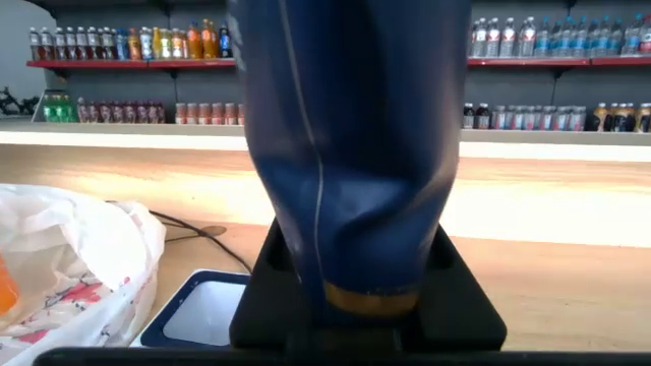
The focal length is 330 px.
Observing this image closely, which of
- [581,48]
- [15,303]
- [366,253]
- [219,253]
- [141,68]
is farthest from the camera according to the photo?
[141,68]

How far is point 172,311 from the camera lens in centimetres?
28.7

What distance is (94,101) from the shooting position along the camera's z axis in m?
1.803

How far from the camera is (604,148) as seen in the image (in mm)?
393

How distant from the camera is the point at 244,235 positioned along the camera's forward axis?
0.565 metres

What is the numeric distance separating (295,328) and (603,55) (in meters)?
1.929

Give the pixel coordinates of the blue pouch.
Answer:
(351, 151)

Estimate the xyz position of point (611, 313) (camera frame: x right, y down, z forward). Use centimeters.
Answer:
(31.0, 13.9, 35.5)

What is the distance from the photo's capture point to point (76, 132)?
51.3cm

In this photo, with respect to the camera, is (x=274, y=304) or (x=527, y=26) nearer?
(x=274, y=304)

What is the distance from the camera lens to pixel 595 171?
45.5cm

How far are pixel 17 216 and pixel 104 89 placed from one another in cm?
168.7

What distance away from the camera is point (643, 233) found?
18.49 inches

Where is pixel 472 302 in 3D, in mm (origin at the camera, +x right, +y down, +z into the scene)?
(31, 25, 70)

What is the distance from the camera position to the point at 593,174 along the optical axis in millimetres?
457

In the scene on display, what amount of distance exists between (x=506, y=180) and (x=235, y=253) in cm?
41.8

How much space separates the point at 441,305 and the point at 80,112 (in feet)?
6.773

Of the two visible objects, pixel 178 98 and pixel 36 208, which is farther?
pixel 178 98
